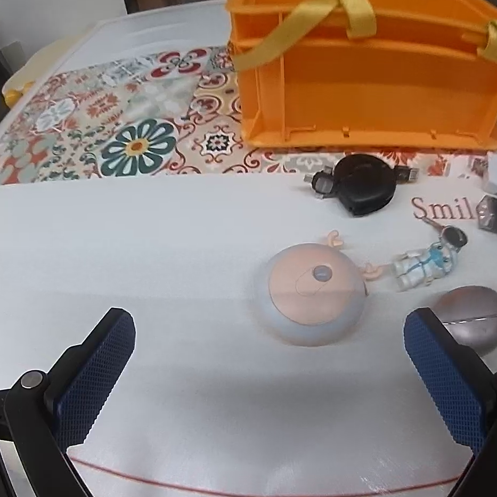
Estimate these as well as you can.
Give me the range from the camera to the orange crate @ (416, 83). I'd say 25.4 cm.
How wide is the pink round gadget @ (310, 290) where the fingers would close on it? I'd put it at 6.8 cm.
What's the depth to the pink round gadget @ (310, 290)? Somewhere near 19.6 cm.
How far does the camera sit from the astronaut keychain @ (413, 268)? I'd estimate 21.7 cm.
